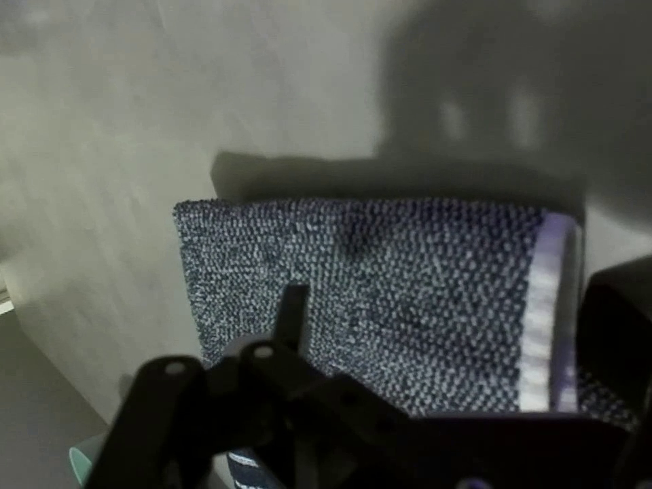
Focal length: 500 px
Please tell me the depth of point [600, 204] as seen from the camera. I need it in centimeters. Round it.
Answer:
Maybe 15 cm.
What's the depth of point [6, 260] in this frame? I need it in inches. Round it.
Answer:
The camera is 29 in from point [6, 260].
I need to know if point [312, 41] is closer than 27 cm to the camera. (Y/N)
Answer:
Y.
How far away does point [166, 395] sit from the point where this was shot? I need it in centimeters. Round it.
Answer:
Somewhere near 10 cm.
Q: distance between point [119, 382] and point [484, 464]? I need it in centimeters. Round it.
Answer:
Somewhere around 59 cm.
